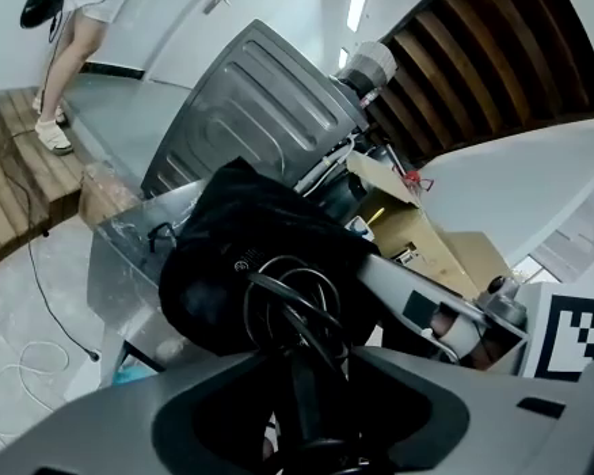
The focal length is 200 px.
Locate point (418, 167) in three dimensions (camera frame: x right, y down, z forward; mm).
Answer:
(1528, -912, 2285)

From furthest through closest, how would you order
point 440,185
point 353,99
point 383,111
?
point 383,111
point 440,185
point 353,99

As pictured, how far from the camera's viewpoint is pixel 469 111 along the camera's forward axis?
4.392 ft

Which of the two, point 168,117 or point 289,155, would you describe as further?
point 168,117

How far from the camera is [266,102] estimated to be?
0.609 metres

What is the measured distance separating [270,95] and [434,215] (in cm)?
155.5

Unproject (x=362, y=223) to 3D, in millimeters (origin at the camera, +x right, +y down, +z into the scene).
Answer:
(174, -39, 526)

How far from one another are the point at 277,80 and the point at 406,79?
1.765 meters

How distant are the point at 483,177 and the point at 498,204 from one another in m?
0.419

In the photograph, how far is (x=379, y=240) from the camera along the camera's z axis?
2.156 feet

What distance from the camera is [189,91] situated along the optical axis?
206.3 centimetres

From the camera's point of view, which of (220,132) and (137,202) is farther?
(137,202)

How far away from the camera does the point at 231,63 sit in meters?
0.558

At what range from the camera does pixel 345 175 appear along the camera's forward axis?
1599 millimetres

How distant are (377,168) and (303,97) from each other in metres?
0.379

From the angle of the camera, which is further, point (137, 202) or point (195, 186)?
point (137, 202)

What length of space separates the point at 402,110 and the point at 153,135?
2.288 m

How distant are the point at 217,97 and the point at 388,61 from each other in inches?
56.18

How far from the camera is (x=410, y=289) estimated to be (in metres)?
0.121

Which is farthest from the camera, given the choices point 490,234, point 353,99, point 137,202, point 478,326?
point 353,99

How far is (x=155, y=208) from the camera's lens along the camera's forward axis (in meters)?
0.184

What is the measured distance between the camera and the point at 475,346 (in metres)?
0.089

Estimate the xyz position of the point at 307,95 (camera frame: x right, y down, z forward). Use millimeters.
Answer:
(25, -453, 583)
